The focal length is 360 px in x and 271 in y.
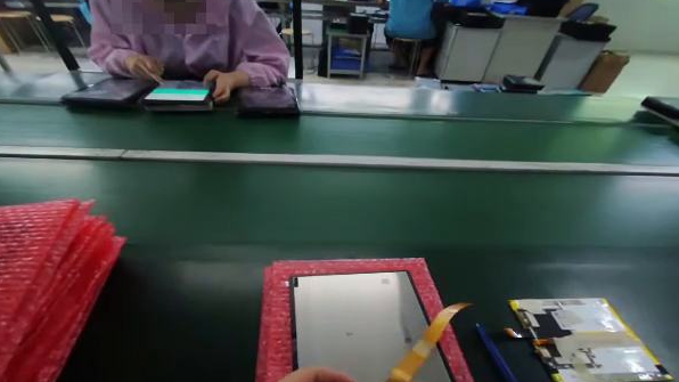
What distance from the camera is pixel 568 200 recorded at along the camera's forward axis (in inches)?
40.46

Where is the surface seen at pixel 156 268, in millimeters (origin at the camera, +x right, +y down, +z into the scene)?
(-612, 345, 1161)

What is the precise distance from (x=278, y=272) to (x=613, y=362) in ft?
1.303

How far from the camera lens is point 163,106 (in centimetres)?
94.9

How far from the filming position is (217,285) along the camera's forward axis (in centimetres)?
119.5

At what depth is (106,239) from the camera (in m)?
0.403

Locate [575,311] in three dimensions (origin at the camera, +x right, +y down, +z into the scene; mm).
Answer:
(286, 193, 406)

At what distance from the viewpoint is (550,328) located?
1.238ft

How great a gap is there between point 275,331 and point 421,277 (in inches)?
7.78

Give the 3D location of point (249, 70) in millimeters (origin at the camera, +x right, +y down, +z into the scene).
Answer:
(-262, -441, 1178)

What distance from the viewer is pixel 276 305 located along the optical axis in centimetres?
38.2

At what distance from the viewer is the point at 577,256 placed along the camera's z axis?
3.585 feet

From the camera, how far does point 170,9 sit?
41.67 inches

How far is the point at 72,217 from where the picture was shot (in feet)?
1.254
